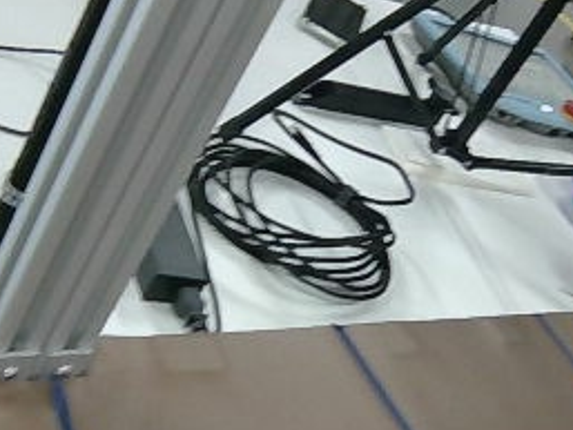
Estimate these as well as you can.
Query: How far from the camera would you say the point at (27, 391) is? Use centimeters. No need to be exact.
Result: Roughly 57 centimeters from the viewpoint.
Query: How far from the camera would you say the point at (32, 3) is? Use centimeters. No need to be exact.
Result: Roughly 104 centimeters from the viewpoint.
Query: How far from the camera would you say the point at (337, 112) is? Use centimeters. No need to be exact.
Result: Roughly 118 centimeters from the viewpoint.
